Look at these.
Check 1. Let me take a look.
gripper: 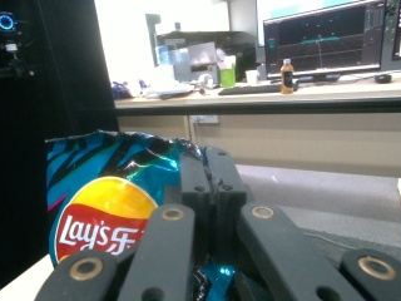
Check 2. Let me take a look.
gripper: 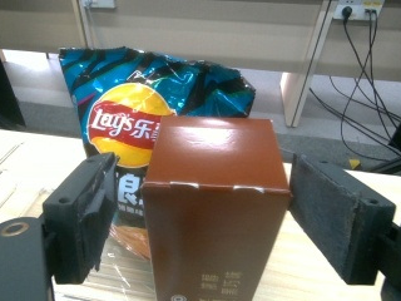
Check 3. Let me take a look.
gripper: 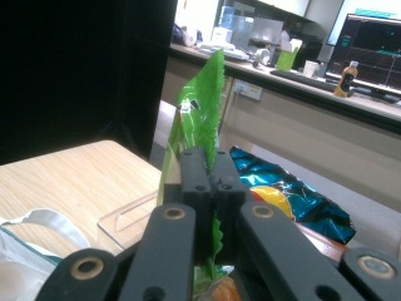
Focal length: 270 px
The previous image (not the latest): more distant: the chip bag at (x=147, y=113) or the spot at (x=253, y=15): The spot at (x=253, y=15)
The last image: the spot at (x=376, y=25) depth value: 4.9 feet
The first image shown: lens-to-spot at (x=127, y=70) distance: 6.9 feet
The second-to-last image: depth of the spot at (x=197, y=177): 0.3 feet
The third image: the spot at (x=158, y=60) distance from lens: 4.4 feet
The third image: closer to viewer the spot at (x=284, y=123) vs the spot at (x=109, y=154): The spot at (x=109, y=154)
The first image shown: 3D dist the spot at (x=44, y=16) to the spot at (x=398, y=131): 5.4 feet
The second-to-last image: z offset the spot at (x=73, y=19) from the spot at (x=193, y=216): 4.1 feet
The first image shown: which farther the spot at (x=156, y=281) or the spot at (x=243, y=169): The spot at (x=243, y=169)
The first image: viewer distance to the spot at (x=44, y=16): 3.8 feet
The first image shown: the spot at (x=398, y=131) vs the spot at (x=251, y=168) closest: The spot at (x=398, y=131)
